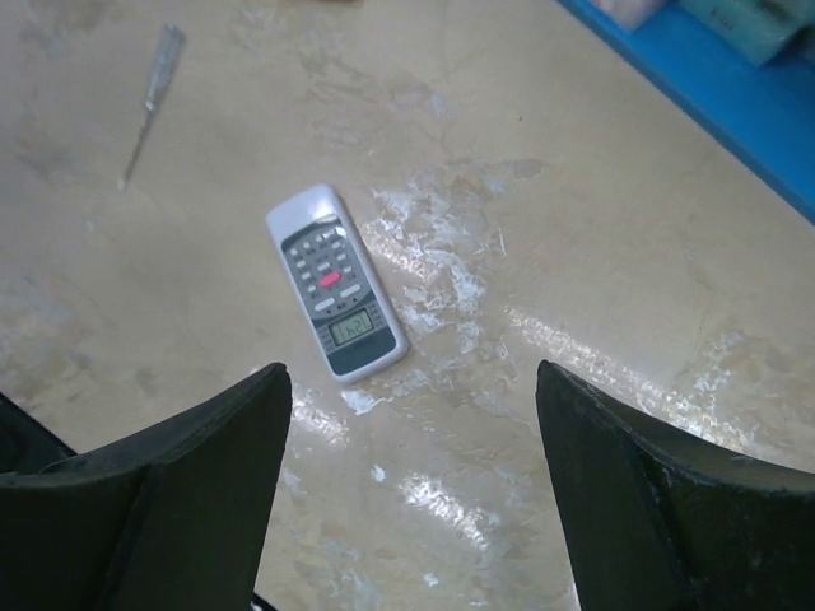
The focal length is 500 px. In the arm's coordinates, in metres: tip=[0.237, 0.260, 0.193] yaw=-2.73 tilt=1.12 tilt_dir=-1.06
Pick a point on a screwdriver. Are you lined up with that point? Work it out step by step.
Screwdriver: at (173, 38)
Where the gripper would land if lowered straight down: (469, 403)
Offset right in the picture ≈ -0.229 m
Offset up in the picture ≈ 0.292 m
Picture right, in the arm's axes = (cos(yaw), sin(yaw)) = (cos(-2.73), sin(-2.73)) = (-0.916, -0.400)
Picture up, in the arm's axes = (-sin(yaw), cos(yaw)) = (0.400, -0.916)
Move = offset right × picture right + offset up × picture up = -0.229 × (-0.916, -0.400) + 0.292 × (0.400, -0.916) = (0.327, -0.176) m
Target = tip + move = (0.237, 0.260) + (0.327, -0.176) = (0.564, 0.084) m
Distance to move = √(0.327² + (-0.176)²) = 0.371 m
Lined up (within 0.02 m)? 0.371 ≥ 0.02, so no
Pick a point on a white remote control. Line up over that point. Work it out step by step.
White remote control: at (344, 299)
Where the gripper would land if lowered straight down: (469, 403)
Offset right in the picture ≈ -0.076 m
Offset up in the picture ≈ 0.066 m
Picture right, in the arm's axes = (cos(yaw), sin(yaw)) = (cos(-2.73), sin(-2.73)) = (-0.916, -0.400)
Picture up, in the arm's axes = (-sin(yaw), cos(yaw)) = (0.400, -0.916)
Move = offset right × picture right + offset up × picture up = -0.076 × (-0.916, -0.400) + 0.066 × (0.400, -0.916) = (0.096, -0.030) m
Target = tip + move = (0.237, 0.260) + (0.096, -0.030) = (0.333, 0.230) m
Distance to move = √(0.096² + (-0.030)²) = 0.101 m
Lined up already (within 0.02 m)? 0.101 ≥ 0.02, so no
